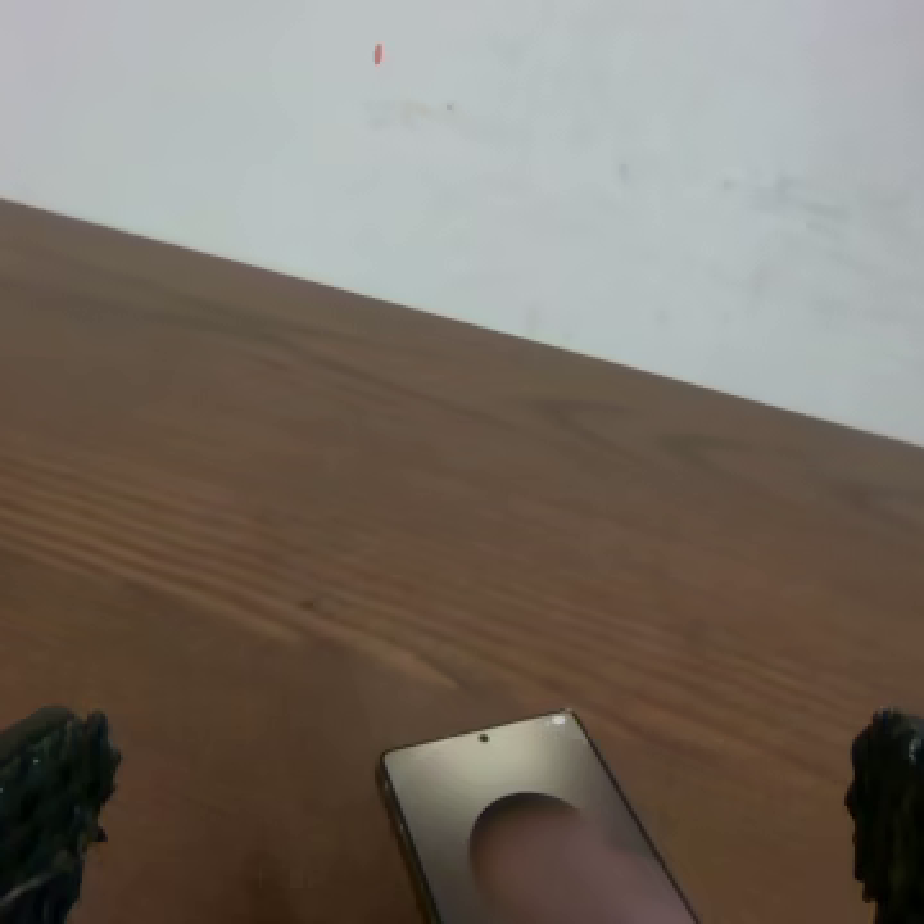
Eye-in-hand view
For a straight-on approach to the phone, what lateral and vertical repositioning does the gripper need first? right: 13 millimetres and down: 149 millimetres
Tell me the along-axis distance from the gripper's tips to the phone. 109 millimetres
